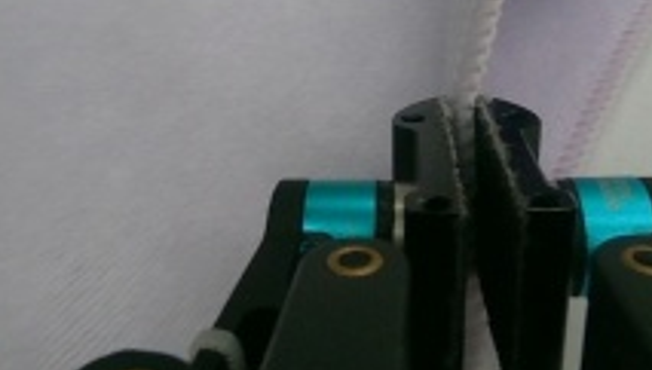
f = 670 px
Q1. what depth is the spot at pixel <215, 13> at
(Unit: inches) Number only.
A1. 5.9

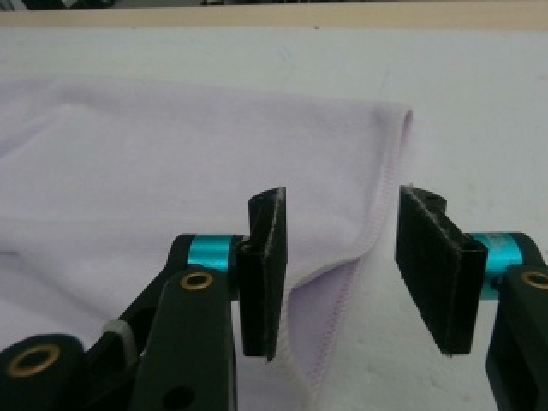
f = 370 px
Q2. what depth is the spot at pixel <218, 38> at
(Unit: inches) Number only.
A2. 13.0

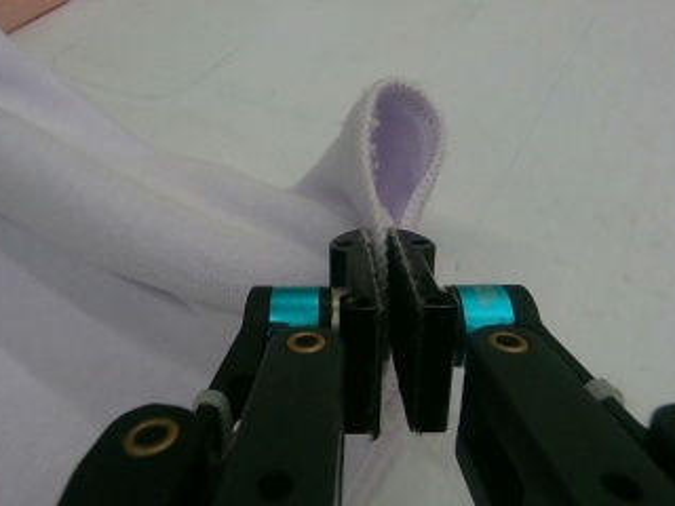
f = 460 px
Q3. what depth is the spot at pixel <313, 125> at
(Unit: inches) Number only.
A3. 9.9

